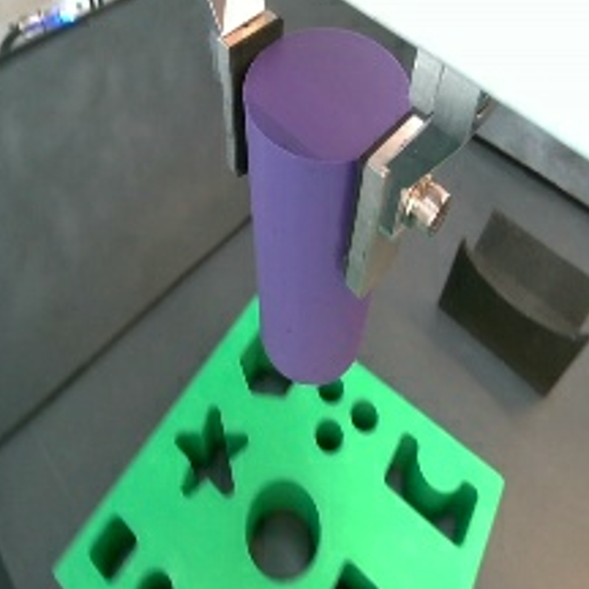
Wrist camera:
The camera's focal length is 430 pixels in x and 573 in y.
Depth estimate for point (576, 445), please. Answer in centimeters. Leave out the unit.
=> 39.1
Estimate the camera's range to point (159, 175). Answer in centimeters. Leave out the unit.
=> 44.0
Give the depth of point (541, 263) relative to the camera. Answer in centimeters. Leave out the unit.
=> 45.9
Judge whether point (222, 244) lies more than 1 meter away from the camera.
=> Nope
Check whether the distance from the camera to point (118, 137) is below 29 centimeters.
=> Nope
